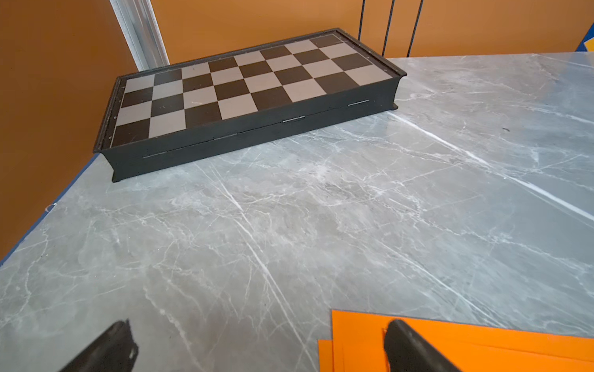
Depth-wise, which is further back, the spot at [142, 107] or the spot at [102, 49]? spot at [102, 49]
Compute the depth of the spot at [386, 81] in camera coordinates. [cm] 28.4
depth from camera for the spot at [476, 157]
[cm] 26.0
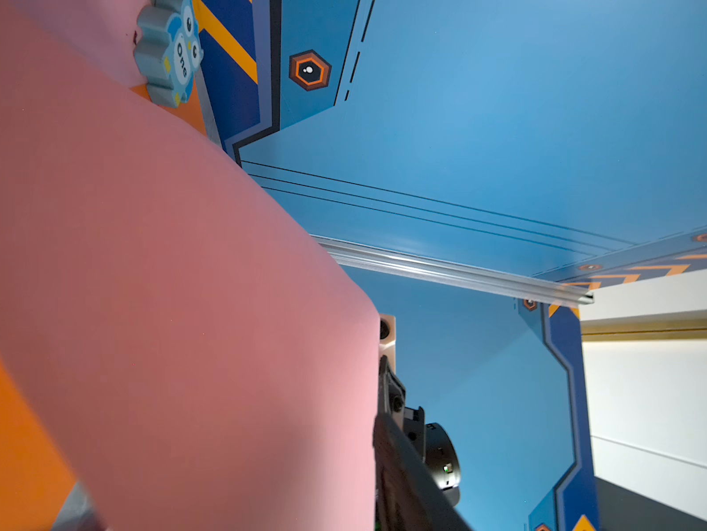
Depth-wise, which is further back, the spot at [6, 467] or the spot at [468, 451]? spot at [468, 451]
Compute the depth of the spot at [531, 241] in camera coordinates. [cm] 64.1
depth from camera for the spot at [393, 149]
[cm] 40.7
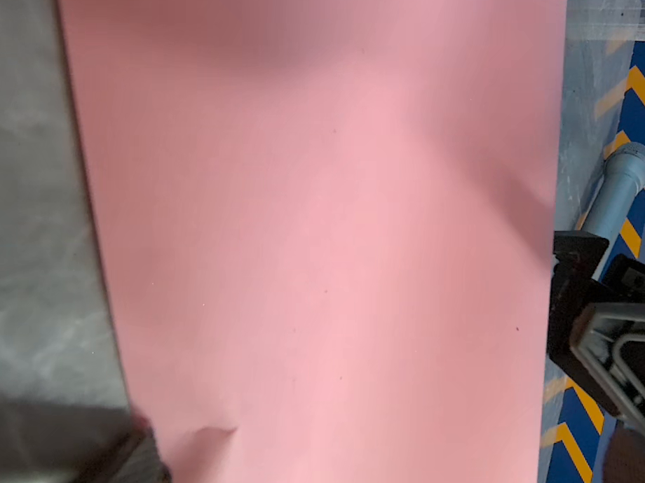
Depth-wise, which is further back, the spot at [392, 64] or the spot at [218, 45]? spot at [392, 64]
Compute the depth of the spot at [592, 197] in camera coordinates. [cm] 47.6
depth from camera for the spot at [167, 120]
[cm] 8.9
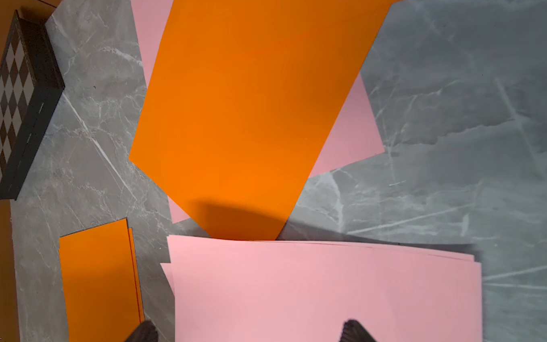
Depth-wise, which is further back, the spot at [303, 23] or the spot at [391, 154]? spot at [303, 23]
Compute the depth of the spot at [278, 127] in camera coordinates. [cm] 21.5
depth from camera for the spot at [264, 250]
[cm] 21.7
